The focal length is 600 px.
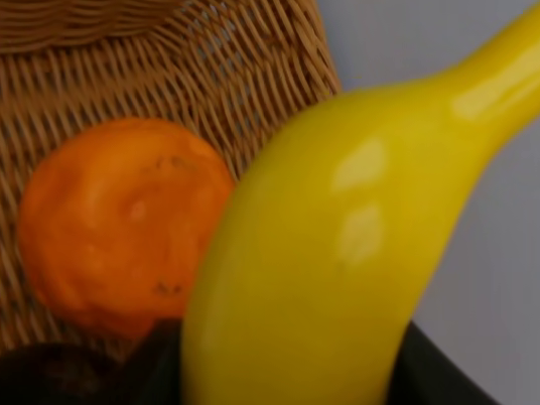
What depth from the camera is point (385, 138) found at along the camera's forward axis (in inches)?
3.37

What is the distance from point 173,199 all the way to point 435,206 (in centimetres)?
11.6

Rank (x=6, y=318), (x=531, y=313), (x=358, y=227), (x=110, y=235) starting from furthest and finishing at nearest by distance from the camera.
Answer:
(x=531, y=313) → (x=6, y=318) → (x=110, y=235) → (x=358, y=227)

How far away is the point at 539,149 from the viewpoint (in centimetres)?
23.4

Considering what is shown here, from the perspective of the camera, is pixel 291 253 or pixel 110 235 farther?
pixel 110 235

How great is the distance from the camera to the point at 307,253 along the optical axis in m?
0.085

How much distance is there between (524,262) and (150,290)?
0.156 metres

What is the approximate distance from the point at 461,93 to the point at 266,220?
0.110 ft

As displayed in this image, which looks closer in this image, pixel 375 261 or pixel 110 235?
pixel 375 261

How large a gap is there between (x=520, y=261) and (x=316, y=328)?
19.0cm

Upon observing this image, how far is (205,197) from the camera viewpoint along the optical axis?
19.9cm

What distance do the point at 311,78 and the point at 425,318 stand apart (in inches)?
4.87

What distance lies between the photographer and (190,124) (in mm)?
264

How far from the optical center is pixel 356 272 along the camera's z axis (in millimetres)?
85

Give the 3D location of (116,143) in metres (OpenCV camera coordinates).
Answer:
(-0.049, -0.019, 0.192)

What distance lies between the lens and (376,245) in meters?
0.085

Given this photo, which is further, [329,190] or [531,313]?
[531,313]

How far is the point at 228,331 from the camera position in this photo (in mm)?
90

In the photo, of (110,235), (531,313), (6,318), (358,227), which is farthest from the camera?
(531,313)

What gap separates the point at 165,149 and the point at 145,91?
0.064 m

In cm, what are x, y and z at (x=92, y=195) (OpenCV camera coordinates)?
(-5.3, -0.2, 18.2)

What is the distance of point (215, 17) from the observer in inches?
9.90

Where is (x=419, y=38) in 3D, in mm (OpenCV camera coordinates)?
(57, -63, 234)
